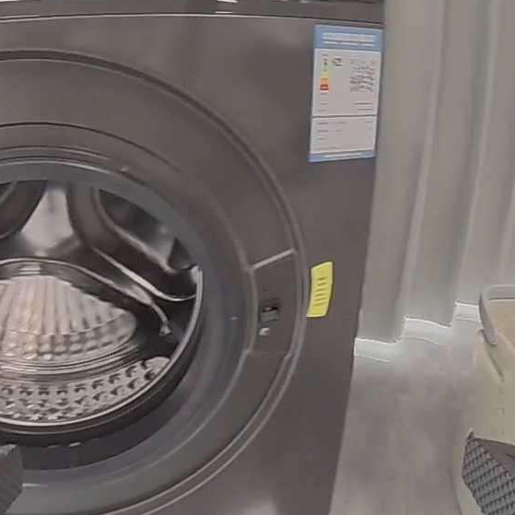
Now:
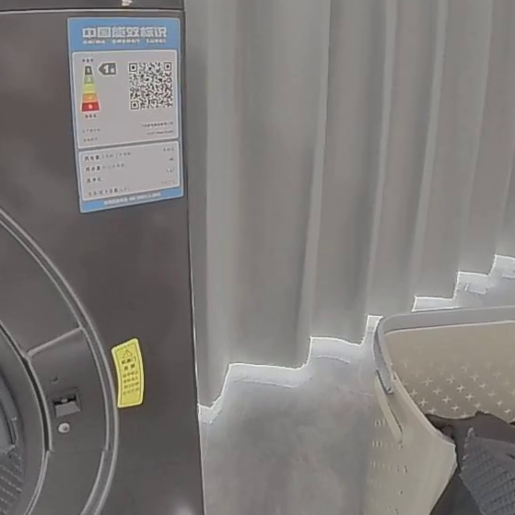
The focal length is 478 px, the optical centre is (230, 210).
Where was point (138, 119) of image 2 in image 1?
[352, 98]
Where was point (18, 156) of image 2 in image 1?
[275, 117]
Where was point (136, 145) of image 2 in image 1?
[349, 116]
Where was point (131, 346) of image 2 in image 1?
[326, 268]
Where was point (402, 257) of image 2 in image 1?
[492, 251]
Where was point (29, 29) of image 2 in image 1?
[290, 30]
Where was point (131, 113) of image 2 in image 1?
[348, 94]
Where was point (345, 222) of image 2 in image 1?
[445, 211]
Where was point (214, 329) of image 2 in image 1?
hidden
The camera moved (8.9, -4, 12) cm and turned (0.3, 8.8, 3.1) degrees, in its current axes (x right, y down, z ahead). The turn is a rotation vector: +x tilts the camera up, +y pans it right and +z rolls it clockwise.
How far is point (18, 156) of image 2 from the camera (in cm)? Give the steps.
Same point in image 1: (275, 117)
Lens distortion: too large to triangulate
Depth by eye ~ 24.8 cm
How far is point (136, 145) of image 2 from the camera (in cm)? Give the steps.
Same point in image 1: (349, 116)
Lens distortion: small
Without the rotation = (349, 116) rotated by (-0.3, -8.8, -3.1) degrees = (268, 117)
Disparity in x = 268 - 136 = 132 px
Pixels from centre = 268 - 230 = 38 px
Depth = (focal length * move right - pixels from centre * move ahead) / disparity = (478 * 8.9 - 38 * 12) / 132 = (4254.2 - 456) / 132 = 3798.2 / 132 = 28.8 cm
